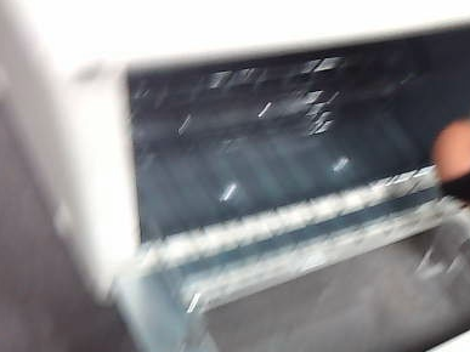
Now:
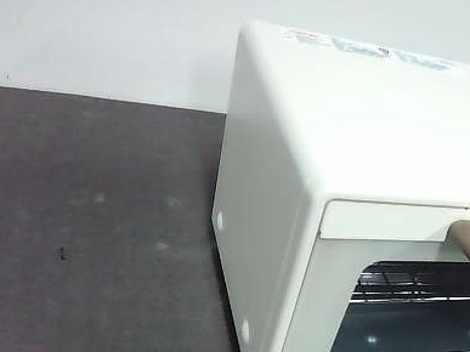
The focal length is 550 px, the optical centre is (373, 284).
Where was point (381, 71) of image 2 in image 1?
out of view
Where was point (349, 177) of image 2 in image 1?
[97, 19]
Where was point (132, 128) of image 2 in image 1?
out of view
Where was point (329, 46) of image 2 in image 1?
out of view
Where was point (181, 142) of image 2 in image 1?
out of view
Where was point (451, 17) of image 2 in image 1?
out of view
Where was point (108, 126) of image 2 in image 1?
out of view
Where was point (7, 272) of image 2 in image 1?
out of view
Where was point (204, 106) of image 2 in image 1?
out of view
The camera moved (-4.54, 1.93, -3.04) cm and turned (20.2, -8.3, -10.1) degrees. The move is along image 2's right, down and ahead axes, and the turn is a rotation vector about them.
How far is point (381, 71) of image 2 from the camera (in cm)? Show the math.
In image 1: out of view, so can't triangulate
Depth by eye ≈ 39.7 cm
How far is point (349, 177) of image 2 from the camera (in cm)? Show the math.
In image 1: (97, 19)
Lens distortion: small
With the camera's turn undone = (97, 19) rotated by (-20.2, 8.3, 10.1) degrees = (240, 207)
Parallax in x = 240 − 349 = -109 px
Pixels from centre = 240 − 373 = -133 px
Depth = (focal length × move right − pixels from centre × move ahead) ÷ parallax = (550 × (-4.54) − (-133) × (-3.04)) ÷ (-109) = (-2497 − 404.32) ÷ (-109) = -2901.32 ÷ (-109) = 26.6 cm
